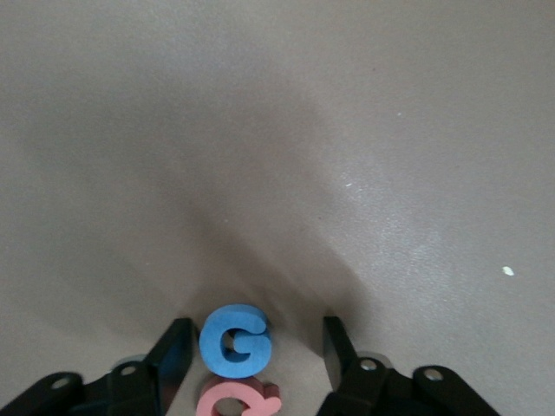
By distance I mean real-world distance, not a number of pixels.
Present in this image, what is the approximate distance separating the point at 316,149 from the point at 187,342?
0.332ft

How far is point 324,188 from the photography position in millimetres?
142

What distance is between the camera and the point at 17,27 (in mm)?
135

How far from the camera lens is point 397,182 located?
0.142 metres

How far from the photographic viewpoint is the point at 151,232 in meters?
0.145

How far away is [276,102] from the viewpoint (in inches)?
5.43

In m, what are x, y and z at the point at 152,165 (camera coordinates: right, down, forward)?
(-0.054, -0.019, 0.141)

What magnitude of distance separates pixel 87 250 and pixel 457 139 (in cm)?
16.6

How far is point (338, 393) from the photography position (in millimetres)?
92

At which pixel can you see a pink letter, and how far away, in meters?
(237, 399), 0.154 meters

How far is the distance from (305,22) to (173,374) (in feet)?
0.491

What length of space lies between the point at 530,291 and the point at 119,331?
184 millimetres

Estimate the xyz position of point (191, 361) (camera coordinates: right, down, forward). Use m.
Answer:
(-0.040, 0.070, 0.152)

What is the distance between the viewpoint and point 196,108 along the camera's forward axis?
139mm

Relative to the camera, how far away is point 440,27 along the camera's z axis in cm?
13.4
